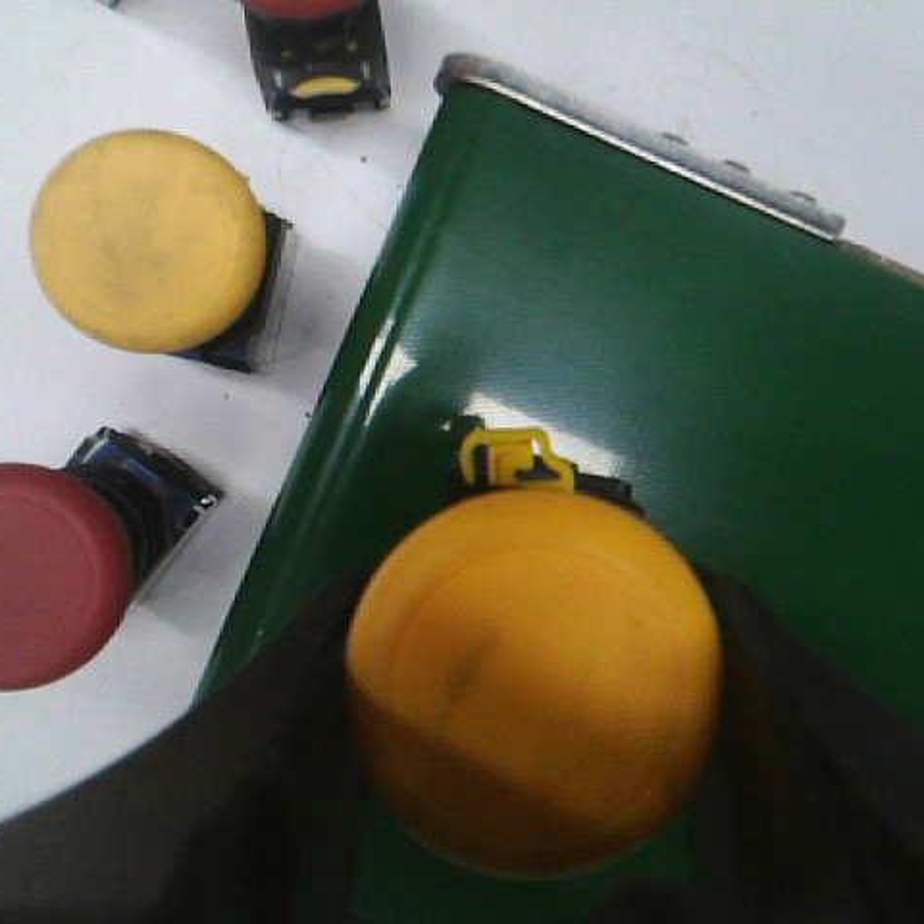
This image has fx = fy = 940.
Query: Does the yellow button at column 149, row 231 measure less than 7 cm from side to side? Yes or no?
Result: yes
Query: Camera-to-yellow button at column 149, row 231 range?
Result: about 16 cm
